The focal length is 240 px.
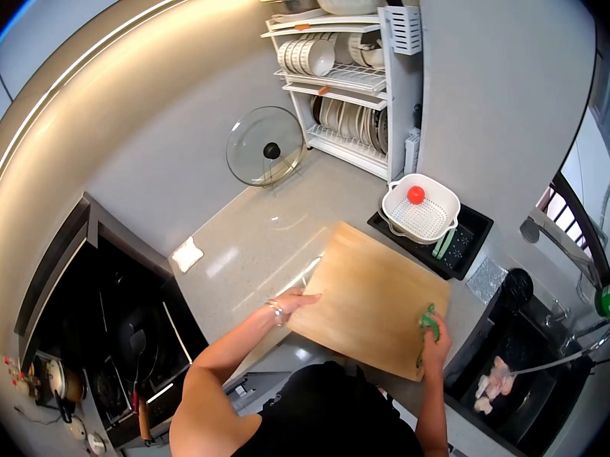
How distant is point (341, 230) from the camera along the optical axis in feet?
1.89

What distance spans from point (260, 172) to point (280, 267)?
47.6 centimetres

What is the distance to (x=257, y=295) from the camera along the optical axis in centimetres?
71.9

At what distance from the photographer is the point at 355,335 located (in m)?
0.48

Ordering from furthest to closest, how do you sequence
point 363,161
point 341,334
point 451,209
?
point 363,161, point 451,209, point 341,334

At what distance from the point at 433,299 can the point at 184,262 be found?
87.2 cm

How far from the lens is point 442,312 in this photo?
1.781 feet

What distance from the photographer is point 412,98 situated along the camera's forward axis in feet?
1.93

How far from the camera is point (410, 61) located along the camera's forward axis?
18.60 inches

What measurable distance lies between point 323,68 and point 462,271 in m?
0.73

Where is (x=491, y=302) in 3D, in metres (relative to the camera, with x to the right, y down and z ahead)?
(0.569, 0.224, 0.520)

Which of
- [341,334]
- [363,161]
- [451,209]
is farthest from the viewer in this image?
[363,161]

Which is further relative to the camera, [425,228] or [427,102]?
[425,228]

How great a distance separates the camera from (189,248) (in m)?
0.88

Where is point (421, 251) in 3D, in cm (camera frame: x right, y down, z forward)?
(36.0, 7.1, 66.2)

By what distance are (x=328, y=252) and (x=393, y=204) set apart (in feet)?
1.11

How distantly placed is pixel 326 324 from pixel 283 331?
0.20 m

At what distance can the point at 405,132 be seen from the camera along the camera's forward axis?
26.89 inches

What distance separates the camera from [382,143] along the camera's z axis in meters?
0.73

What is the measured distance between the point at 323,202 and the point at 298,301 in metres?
0.46

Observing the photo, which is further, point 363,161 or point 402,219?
point 363,161

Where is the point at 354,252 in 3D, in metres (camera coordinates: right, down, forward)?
(0.115, 0.056, 0.539)
